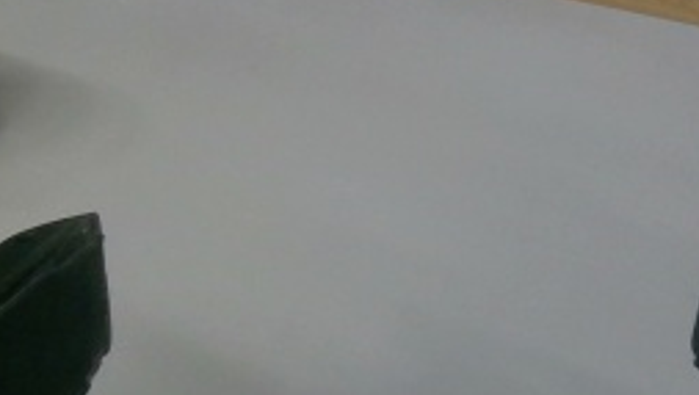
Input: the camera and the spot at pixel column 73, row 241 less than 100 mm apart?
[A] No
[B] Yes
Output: B
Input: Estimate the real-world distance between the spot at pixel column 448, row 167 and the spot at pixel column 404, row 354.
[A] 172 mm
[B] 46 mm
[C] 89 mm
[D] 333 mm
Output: C
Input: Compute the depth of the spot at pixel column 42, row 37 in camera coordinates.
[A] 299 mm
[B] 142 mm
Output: A
